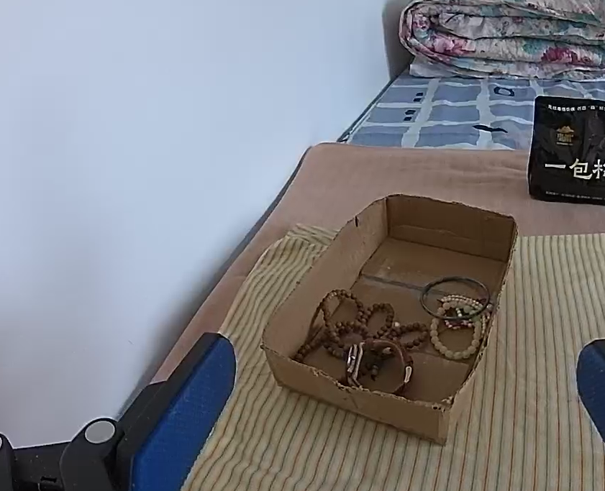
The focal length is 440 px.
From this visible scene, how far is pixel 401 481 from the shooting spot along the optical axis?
11.66 inches

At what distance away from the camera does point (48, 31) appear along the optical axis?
0.294 m

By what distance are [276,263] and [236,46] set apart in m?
0.293

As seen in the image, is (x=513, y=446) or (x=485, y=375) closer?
(x=513, y=446)

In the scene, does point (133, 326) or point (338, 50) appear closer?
point (133, 326)

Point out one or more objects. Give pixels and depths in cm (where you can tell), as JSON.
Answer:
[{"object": "shallow cardboard box", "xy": [328, 282], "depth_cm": 44.8}, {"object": "striped cloth", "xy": [544, 447], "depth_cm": 28.2}, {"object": "dark bangle", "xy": [452, 287]}]

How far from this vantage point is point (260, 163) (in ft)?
2.139

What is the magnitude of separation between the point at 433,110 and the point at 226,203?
0.635 meters

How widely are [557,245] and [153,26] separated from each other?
0.527m

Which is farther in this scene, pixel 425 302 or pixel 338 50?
pixel 338 50

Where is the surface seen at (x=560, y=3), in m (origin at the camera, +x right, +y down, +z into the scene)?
(0.685, -0.678, 0.943)

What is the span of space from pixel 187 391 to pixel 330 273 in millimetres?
357

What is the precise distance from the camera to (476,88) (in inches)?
42.83

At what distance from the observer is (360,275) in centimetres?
49.0

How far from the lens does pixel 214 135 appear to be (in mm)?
541

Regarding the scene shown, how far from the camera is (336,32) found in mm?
861

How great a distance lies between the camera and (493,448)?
0.975 ft

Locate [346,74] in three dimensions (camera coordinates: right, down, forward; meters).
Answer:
(0.089, -0.385, 0.948)
